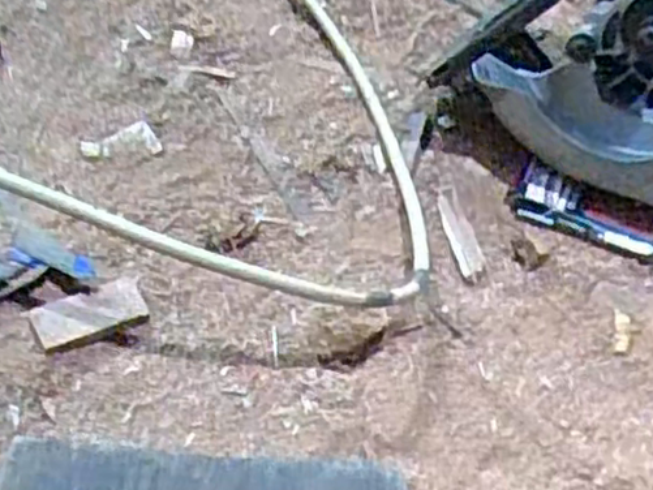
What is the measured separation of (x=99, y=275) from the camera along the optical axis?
0.53m

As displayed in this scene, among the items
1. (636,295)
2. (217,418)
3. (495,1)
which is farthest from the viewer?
(495,1)

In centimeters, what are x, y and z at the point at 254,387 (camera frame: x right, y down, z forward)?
(-4.0, 8.0, 51.1)

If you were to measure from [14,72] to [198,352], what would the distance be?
0.899 feet

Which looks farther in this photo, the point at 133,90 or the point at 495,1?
the point at 495,1

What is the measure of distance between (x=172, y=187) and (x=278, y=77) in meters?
0.12

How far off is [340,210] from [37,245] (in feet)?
0.62

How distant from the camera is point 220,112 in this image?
2.063 ft

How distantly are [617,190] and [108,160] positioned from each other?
327 mm

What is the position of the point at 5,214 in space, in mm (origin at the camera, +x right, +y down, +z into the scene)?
(-196, -19, 553)

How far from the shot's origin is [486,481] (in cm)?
50.2

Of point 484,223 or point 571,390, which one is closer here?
point 571,390

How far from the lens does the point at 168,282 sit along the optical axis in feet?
1.78

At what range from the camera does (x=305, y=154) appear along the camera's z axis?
611 millimetres

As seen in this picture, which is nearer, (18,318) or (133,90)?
(18,318)

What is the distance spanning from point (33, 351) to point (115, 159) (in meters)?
0.15

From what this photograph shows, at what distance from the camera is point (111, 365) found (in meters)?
0.51

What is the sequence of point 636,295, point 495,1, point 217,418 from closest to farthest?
point 217,418 → point 636,295 → point 495,1

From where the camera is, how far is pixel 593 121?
1.962 ft

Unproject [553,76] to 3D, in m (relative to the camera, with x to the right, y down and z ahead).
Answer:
(0.144, -0.107, 0.591)

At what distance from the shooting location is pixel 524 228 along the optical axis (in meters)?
0.60

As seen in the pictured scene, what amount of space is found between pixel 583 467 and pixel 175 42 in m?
0.39

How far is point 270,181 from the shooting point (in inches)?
23.63
